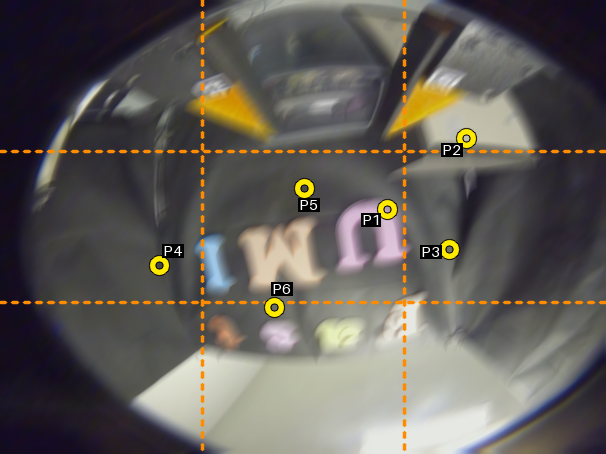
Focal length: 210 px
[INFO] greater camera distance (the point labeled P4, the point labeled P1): the point labeled P4
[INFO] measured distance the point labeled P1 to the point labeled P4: 49.6 inches
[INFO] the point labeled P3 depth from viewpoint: 28.2 inches
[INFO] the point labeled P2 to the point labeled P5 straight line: 23.9 inches
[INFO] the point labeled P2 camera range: 10.7 inches
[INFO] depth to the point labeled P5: 31.3 inches
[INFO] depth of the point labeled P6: 36.3 inches
